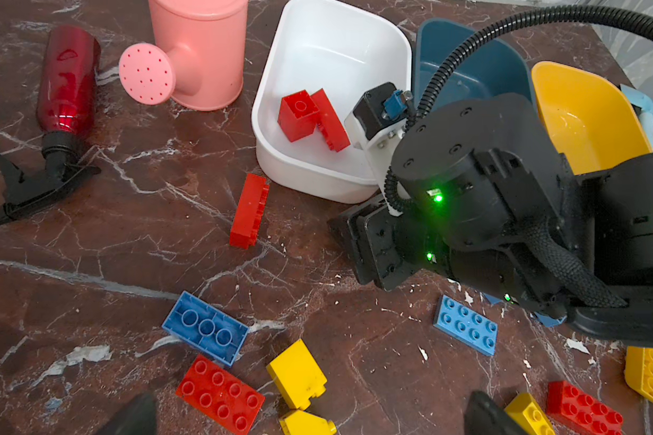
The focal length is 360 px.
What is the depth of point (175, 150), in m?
0.384
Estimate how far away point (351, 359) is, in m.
0.333
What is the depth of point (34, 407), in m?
0.266
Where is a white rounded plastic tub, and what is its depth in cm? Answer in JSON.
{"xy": [338, 50], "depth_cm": 49.4}
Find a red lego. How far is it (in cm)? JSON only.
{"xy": [211, 390], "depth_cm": 28.1}
